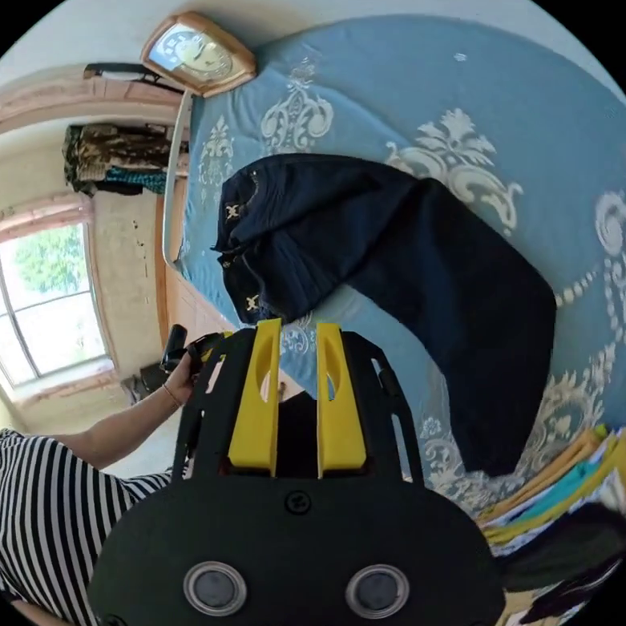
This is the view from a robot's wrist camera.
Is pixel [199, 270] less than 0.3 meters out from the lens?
no
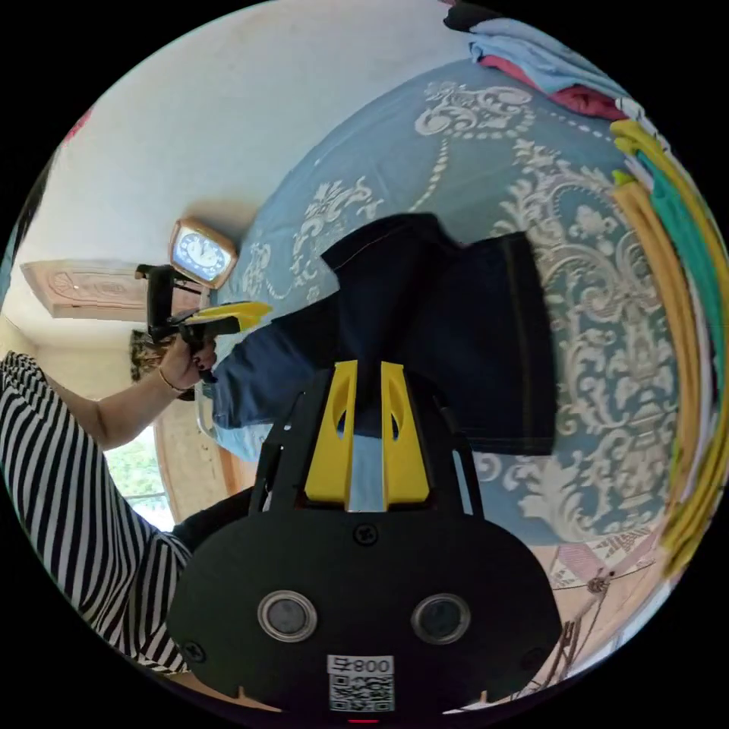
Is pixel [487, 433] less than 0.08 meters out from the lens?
no
